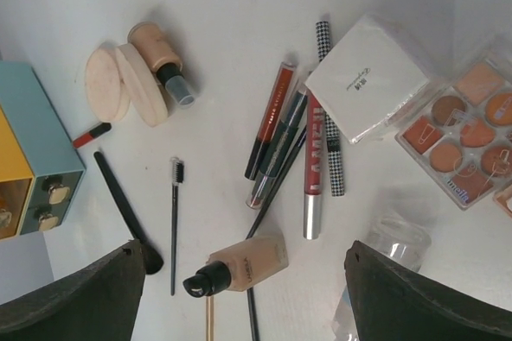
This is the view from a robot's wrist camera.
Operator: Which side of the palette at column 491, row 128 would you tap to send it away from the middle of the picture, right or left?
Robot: Left
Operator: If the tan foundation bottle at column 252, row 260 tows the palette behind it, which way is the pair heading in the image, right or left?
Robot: Left
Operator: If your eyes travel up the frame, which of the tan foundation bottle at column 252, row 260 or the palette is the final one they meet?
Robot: The palette
